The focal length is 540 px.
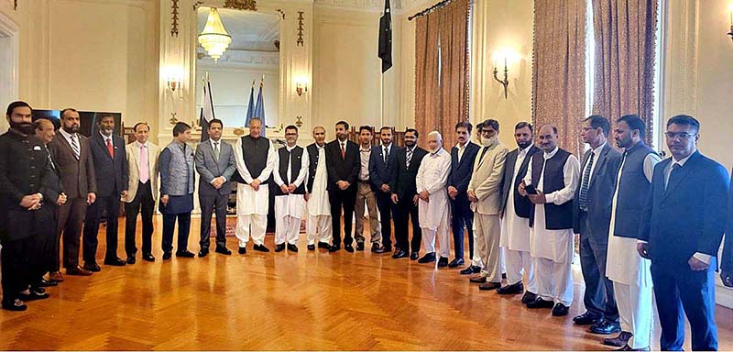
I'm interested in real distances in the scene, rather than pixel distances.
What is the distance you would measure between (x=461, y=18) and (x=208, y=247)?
507 cm

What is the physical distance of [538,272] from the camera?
4.35 metres

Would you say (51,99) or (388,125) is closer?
(51,99)

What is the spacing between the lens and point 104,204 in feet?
18.6

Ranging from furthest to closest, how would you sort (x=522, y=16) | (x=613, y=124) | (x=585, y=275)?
(x=522, y=16), (x=613, y=124), (x=585, y=275)

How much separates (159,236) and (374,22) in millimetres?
5874

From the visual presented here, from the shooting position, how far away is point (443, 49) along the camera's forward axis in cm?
896

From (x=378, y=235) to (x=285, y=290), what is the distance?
2.09 metres

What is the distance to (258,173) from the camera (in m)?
6.43

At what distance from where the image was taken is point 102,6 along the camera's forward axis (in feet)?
30.5

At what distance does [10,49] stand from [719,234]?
791 cm

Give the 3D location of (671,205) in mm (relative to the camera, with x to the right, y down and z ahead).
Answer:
(1709, 167, 3045)

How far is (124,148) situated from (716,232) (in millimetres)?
5240

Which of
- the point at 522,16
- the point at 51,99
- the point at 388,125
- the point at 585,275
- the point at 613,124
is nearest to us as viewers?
the point at 585,275

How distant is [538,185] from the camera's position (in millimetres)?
4312

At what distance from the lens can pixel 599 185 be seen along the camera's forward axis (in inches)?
145

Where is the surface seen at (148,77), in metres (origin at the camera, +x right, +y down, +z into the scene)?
(-3.90, -1.76, 9.72)

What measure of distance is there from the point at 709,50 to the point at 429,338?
3.32m

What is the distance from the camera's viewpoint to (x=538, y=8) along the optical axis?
6758 mm

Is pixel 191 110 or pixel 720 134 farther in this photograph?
pixel 191 110

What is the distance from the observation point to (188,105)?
9.64 m

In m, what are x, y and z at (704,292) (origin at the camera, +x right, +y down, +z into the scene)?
(1.87, 0.65, 3.00)
